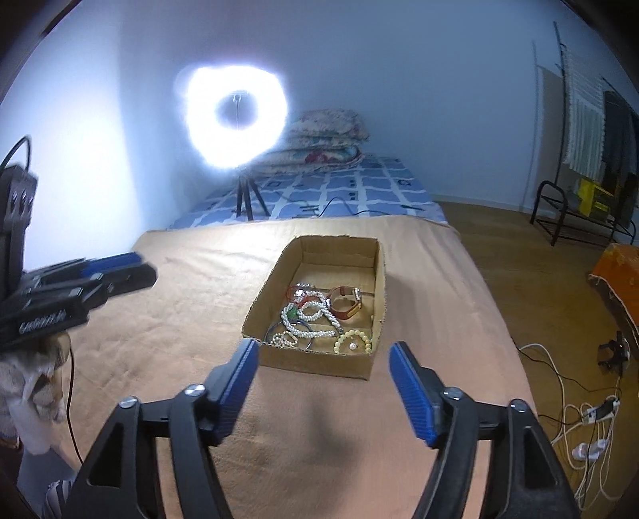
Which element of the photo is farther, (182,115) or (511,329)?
(182,115)

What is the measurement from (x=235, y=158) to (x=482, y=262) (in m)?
1.168

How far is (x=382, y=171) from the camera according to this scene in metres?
1.159

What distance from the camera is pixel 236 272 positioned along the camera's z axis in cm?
51.1

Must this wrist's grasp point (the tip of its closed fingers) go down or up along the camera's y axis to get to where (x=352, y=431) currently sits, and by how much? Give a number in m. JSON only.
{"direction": "down", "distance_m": 0.142}

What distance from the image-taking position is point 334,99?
129.1 cm

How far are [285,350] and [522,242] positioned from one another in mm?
1617

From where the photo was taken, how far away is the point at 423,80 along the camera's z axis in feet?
3.661

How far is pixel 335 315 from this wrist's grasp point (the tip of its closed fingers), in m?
0.249

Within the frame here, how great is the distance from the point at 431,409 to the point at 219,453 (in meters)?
0.277

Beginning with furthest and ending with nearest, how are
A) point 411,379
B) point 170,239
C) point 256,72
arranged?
point 170,239, point 256,72, point 411,379

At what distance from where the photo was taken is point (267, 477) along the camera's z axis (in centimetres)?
20.1

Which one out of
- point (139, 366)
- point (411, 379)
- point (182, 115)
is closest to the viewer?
point (411, 379)

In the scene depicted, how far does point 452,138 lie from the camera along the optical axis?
1.338m

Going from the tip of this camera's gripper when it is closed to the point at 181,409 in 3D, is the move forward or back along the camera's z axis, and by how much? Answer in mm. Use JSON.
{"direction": "back", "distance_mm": 66}

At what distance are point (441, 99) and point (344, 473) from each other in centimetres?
188.0

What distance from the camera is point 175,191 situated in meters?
0.858

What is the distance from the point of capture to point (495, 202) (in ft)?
5.105

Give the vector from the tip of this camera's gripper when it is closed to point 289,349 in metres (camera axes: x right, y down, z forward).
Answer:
(-0.037, 0.045, 0.141)

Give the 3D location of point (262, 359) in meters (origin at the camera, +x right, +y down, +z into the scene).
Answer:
(-0.077, 0.108, 0.309)

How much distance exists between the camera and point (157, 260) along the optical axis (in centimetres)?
58.6

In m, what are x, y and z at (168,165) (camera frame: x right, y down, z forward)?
(-0.618, -0.456, 0.782)

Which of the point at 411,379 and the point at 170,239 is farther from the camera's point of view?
the point at 170,239

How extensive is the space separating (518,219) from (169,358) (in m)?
2.166

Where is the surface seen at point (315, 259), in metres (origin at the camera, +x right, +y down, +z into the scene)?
(-0.011, -0.038, 0.500)

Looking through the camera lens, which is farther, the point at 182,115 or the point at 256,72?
the point at 182,115

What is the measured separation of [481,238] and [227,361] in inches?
56.52
